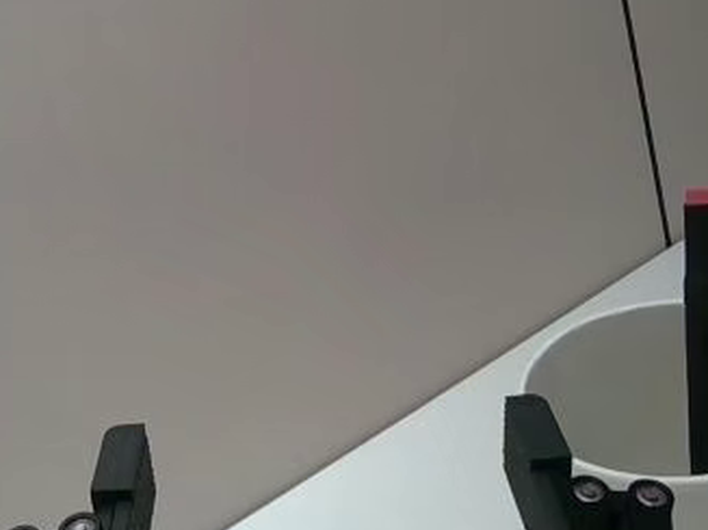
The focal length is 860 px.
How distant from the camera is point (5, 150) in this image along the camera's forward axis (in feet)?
1.08

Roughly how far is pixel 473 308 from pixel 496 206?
58 mm

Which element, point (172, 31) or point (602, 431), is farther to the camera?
point (172, 31)

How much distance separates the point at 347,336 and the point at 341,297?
2.2 cm

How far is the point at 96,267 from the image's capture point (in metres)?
0.36

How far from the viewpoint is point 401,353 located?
1.524ft

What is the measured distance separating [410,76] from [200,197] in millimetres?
125

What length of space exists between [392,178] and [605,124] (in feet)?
0.50

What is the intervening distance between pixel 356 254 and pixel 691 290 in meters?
0.20

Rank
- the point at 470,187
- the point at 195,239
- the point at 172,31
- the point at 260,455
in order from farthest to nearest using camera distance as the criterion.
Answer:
1. the point at 470,187
2. the point at 260,455
3. the point at 195,239
4. the point at 172,31

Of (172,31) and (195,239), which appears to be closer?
(172,31)

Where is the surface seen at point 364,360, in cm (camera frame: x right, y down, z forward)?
(0.5, 4.8, 45.2)

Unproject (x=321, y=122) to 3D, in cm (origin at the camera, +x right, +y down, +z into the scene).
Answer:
(-1.6, -6.9, 40.4)

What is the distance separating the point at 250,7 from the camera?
0.37 m

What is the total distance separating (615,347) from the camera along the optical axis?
0.951 ft

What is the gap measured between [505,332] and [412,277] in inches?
3.09

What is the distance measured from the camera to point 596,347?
0.950ft

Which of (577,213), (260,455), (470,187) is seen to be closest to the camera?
(260,455)

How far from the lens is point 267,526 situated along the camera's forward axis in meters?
0.42

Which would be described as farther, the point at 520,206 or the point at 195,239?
the point at 520,206

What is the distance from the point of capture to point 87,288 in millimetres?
362

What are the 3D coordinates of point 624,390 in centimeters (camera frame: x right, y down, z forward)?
(8.9, 4.0, 29.5)

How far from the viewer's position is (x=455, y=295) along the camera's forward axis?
0.47 m
